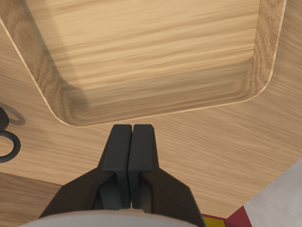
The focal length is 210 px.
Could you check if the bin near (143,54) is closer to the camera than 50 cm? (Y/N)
Y
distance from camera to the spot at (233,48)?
28.7 cm
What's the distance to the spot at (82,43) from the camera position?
27.5 cm
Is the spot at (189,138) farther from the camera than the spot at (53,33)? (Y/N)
Y
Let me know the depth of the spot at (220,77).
31.3 cm
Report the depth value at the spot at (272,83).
32.6 cm
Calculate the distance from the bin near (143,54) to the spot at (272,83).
20.9 cm
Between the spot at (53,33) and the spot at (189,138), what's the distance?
27.4 cm
